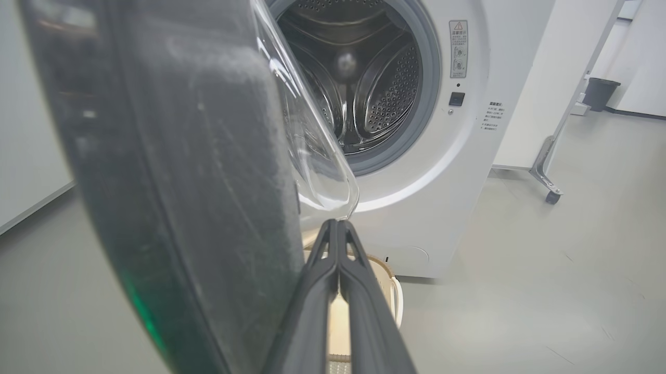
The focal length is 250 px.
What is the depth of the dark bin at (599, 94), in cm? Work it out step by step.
True span: about 28.8 cm
Edges: (595, 110), (605, 79)
Apparent span = sqrt((605 - 595)^2 + (110 - 79)^2) = 33 px
Depth = focal length * true span / apparent span = 250 * 28.8 / 33 = 218.2 cm
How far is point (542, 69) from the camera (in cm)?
88.6
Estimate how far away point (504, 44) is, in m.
0.354
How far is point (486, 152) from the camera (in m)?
0.450
